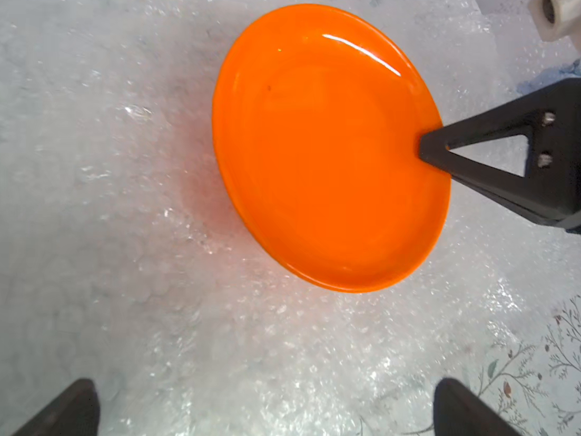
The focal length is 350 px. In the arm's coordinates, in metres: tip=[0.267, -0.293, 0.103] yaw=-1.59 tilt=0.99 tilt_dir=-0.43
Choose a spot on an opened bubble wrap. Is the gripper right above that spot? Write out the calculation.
Opened bubble wrap: pixel (8, 156)
Where the gripper would land: (174, 380)
Offset right in the picture ≈ -0.087 m
Offset up in the picture ≈ 0.090 m
Picture right, in the arm's axes = (cos(yaw), sin(yaw)) = (cos(-1.59), sin(-1.59)) = (-0.019, -1.000)
Picture up, in the arm's axes = (-sin(yaw), cos(yaw)) = (1.000, -0.019)
Move = offset right × picture right + offset up × picture up = -0.087 × (-0.019, -1.000) + 0.090 × (1.000, -0.019) = (0.092, 0.085) m
Target = tip + move = (0.267, -0.293) + (0.092, 0.085) = (0.359, -0.208) m
Distance to move = √(0.092² + 0.085²) = 0.125 m
Lined up (within 0.02 m)? 0.125 ≥ 0.02, so no
